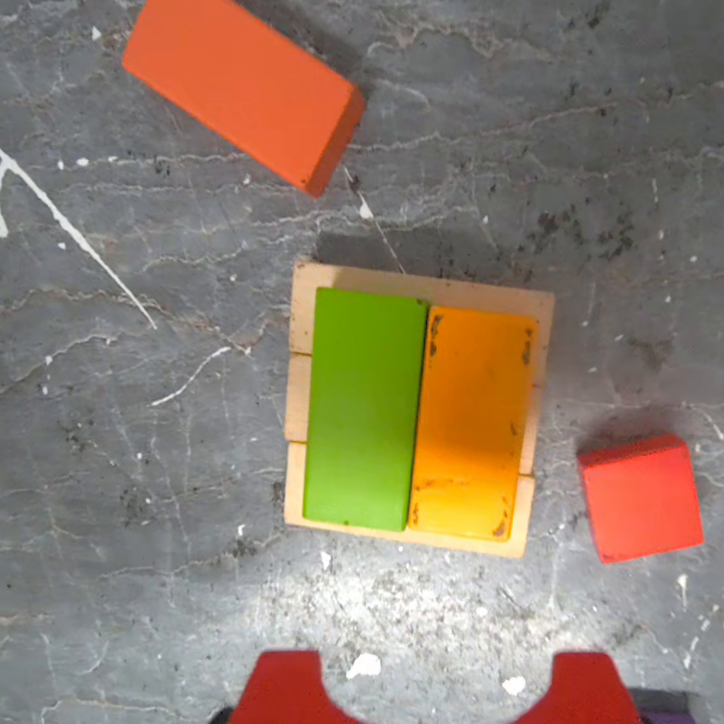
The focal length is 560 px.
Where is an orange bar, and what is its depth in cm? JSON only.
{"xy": [207, 55], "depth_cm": 15.3}
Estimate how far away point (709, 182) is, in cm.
16.2
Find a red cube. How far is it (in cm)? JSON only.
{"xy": [643, 505], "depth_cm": 16.4}
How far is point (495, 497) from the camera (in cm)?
15.3
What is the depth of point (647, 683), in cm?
19.0
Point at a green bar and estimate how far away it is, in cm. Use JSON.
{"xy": [369, 327], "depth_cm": 14.7}
